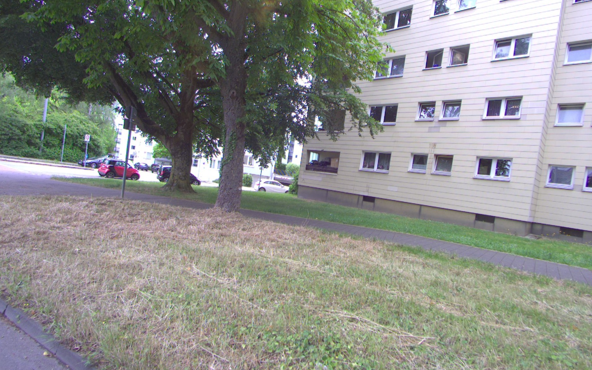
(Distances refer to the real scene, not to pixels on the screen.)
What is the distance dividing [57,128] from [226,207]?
131ft

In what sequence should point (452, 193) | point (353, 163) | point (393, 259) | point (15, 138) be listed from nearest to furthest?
point (393, 259) → point (452, 193) → point (353, 163) → point (15, 138)

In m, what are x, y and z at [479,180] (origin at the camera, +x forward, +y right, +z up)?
(14.78, 8.48, 0.22)

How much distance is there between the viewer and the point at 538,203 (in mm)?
14386

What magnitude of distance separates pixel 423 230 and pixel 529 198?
6.10m

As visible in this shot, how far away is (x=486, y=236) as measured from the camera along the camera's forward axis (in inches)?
485

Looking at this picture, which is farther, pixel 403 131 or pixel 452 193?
pixel 403 131

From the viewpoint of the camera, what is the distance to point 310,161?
74.3 ft

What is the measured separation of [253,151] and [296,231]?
11961 mm

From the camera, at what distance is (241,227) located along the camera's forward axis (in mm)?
6740

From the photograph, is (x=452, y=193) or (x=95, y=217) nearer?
(x=95, y=217)

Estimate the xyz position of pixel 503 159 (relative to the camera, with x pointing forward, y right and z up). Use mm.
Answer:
(14311, 9295, 1115)

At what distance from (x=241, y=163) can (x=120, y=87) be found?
8.92 metres

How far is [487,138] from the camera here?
48.3ft

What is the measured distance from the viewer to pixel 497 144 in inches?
568

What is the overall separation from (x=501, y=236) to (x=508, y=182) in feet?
9.25

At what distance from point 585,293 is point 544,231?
36.4 feet

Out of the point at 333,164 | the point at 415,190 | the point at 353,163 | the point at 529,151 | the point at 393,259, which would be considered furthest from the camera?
the point at 333,164

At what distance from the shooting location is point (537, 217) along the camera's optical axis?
14383mm

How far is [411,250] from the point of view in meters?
6.84

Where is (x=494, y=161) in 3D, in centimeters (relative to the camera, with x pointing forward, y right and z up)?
(1457, 906, 105)

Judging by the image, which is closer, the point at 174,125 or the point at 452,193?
the point at 452,193

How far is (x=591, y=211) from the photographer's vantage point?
43.1ft
